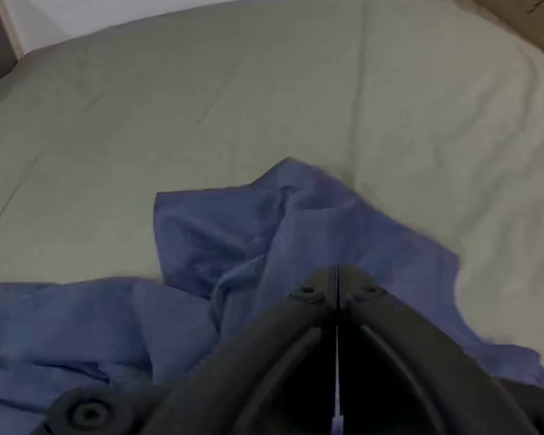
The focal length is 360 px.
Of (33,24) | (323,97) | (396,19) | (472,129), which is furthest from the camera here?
(33,24)

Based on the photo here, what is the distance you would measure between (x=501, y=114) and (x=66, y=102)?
776 millimetres

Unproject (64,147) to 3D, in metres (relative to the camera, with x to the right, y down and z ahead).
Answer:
(-0.342, -0.092, 0.520)

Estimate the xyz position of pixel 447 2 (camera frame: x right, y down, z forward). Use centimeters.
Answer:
(42.9, -51.8, 68.5)

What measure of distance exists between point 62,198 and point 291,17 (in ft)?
2.039

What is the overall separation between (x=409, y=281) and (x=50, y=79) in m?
0.912

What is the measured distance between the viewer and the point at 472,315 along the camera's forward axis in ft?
0.828

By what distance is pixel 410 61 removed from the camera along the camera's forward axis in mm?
511

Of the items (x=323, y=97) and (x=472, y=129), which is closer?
(x=472, y=129)

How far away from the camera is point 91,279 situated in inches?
13.68

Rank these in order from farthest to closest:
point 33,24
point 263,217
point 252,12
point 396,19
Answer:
1. point 33,24
2. point 252,12
3. point 396,19
4. point 263,217

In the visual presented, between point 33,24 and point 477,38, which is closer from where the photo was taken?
point 477,38

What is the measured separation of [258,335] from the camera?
84 mm

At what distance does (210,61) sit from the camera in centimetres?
62.5

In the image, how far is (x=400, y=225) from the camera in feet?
1.007

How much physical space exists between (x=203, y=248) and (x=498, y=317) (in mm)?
265

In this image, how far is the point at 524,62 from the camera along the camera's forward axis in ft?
1.512

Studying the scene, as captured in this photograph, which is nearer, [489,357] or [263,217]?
[489,357]

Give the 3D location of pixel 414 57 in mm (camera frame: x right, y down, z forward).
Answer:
(237, -264, 519)

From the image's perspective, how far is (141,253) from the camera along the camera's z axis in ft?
1.178

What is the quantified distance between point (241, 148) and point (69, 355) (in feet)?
0.988

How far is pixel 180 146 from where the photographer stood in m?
0.463

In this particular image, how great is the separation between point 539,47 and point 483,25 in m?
0.139
